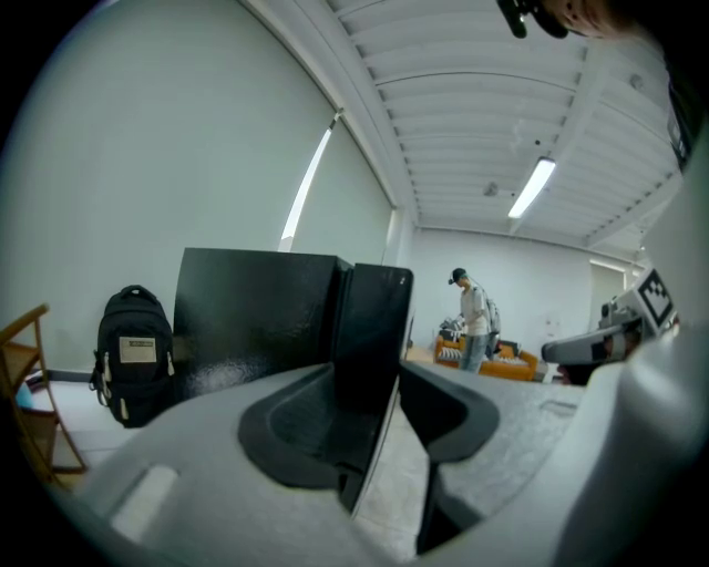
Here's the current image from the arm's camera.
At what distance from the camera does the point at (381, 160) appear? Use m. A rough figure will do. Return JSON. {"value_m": 2.1}
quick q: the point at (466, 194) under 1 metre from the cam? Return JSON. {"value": false}
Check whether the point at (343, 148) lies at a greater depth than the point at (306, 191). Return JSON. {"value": true}
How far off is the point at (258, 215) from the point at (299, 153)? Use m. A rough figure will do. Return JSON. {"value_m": 0.6}
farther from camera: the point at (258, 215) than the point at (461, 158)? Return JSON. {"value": false}
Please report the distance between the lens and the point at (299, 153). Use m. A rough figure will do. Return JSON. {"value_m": 1.0}
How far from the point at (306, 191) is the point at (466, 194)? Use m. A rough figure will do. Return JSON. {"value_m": 2.9}
